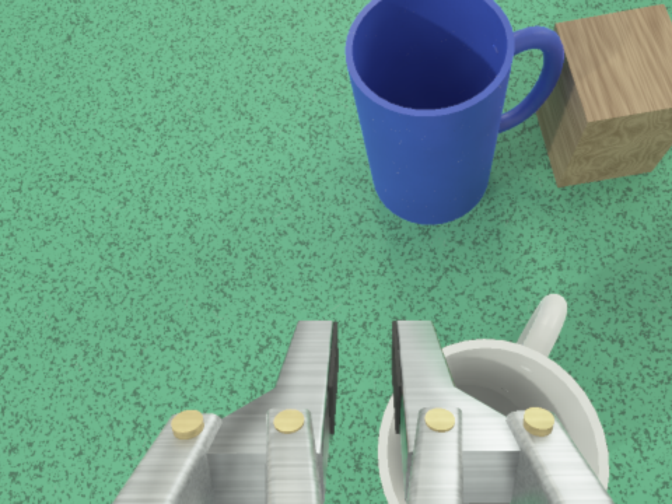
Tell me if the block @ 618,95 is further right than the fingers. yes
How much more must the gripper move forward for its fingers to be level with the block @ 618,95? 176 mm
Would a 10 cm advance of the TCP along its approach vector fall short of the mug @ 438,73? yes
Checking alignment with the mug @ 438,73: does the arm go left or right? right
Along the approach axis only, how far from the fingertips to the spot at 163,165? 255 mm
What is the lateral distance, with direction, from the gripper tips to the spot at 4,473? left by 199 mm
